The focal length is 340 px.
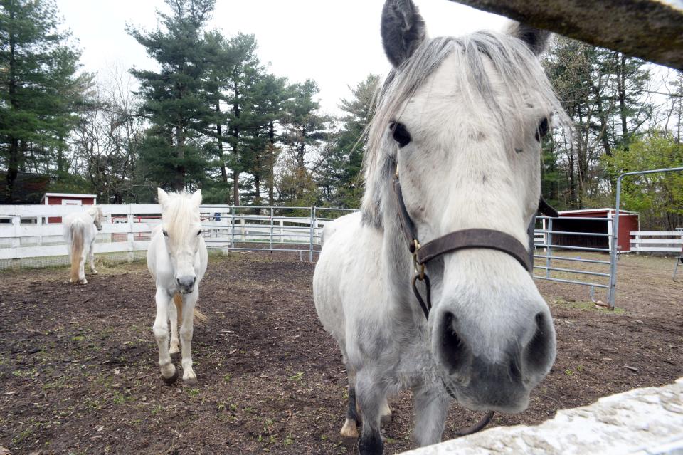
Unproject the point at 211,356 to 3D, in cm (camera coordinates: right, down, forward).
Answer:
(-163, 161, 421)

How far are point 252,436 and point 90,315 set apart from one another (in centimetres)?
456

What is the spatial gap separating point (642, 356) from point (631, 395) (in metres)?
4.76

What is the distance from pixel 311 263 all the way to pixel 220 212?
503 centimetres

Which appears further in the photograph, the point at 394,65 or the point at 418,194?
the point at 394,65

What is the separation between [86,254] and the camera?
29.6ft

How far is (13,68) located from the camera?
55.2 ft

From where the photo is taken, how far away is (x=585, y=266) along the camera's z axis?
12.2 m

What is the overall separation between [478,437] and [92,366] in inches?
182

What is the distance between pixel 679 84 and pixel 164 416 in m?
21.2

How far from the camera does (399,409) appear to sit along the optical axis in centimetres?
317

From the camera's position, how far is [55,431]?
8.80 feet

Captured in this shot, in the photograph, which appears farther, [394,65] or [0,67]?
[0,67]

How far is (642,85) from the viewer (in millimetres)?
17641

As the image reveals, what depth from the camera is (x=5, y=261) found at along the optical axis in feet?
28.9

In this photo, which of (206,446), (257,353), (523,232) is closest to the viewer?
(523,232)

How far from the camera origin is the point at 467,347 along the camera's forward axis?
95 cm

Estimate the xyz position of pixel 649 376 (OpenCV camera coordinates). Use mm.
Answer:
(3303, 1596, 3605)

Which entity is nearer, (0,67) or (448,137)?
(448,137)

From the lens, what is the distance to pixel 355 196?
22875 mm

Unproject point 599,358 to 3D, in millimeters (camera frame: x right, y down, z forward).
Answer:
(3129, 1588, 4074)

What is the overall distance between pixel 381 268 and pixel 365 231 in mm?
304

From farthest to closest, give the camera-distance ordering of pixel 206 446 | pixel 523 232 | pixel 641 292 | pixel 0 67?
pixel 0 67
pixel 641 292
pixel 206 446
pixel 523 232
